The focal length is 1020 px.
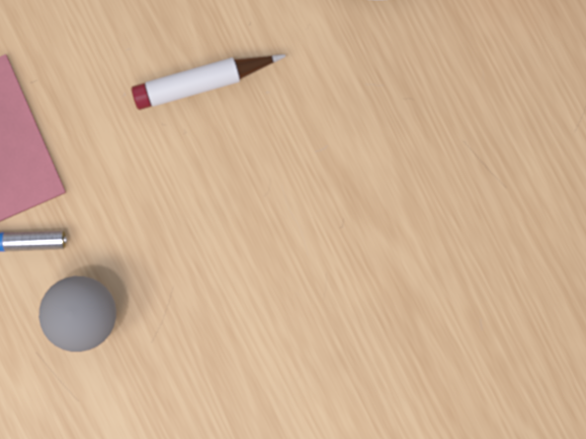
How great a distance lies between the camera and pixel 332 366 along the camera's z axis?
0.551 metres

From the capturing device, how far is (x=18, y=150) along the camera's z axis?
1.822 ft

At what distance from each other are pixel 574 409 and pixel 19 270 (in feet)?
1.017

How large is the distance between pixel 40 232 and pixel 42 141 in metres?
0.050

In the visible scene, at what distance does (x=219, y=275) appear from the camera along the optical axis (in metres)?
0.555

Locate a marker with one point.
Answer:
[197, 80]

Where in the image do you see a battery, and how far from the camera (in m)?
(22, 241), 0.544 m

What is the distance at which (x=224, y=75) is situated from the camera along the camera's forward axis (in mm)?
552

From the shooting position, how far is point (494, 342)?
55.4cm

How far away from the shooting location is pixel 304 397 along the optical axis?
0.549m

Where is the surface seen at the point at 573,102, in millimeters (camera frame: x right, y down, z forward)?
(156, -65, 567)

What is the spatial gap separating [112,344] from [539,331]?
0.232 m

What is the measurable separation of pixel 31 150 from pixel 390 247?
20.3cm

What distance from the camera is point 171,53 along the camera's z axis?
0.566 meters

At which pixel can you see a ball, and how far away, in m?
(77,314), 0.512 m

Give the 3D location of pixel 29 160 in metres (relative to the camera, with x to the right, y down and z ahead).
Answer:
(-0.143, -0.032, 0.555)

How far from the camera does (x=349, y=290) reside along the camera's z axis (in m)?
0.555
